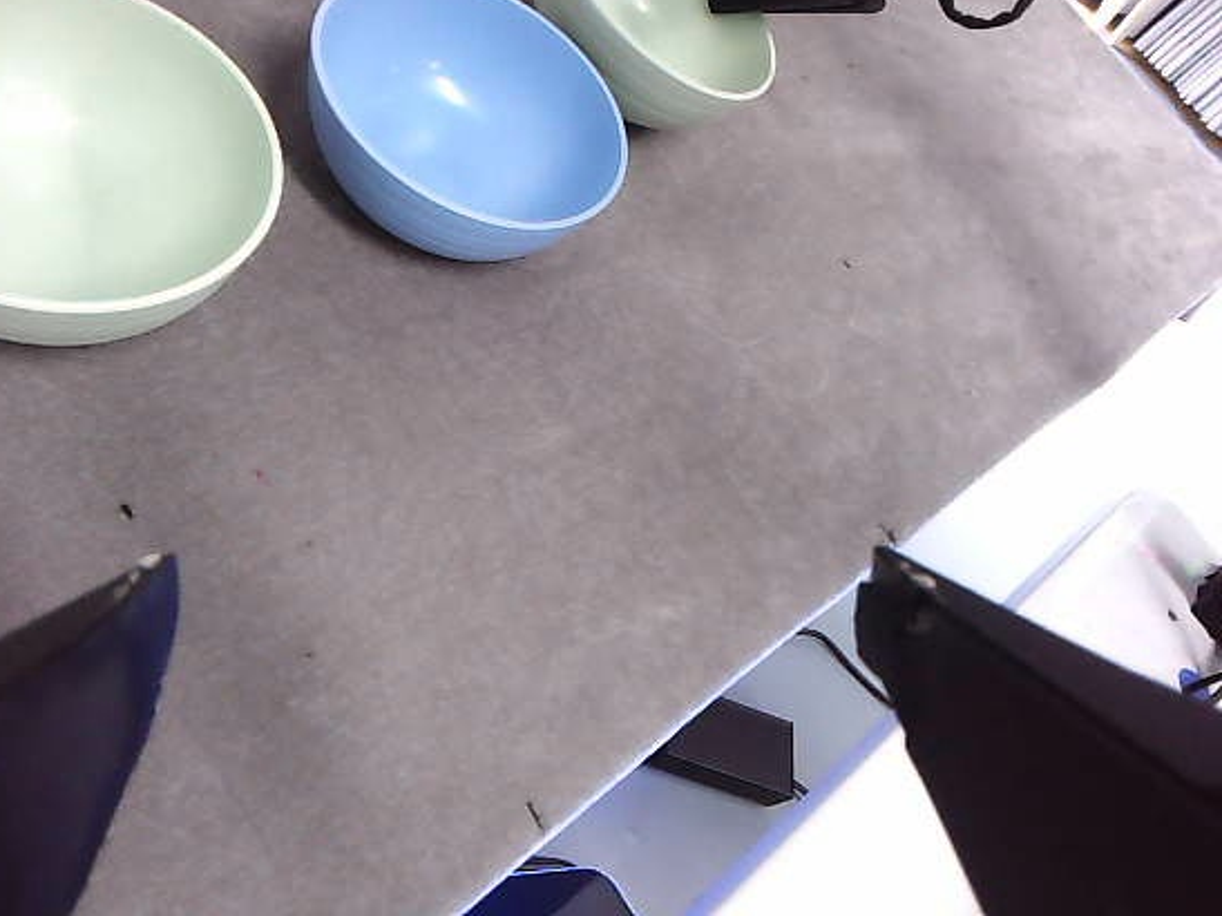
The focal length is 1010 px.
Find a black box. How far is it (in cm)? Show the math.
Pixel: (731, 749)
Endpoints: (718, 789), (745, 707)
Size in the image = sqrt((745 - 718)^2 + (789 - 707)^2) = 86 px
Actual size: about 10.7 cm
Depth = focal length * actual size / size in the image = 1010 * 10.7 / 86 = 125.7 cm
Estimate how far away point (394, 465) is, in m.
0.369
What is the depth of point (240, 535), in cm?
33.1
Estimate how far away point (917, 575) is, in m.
0.120
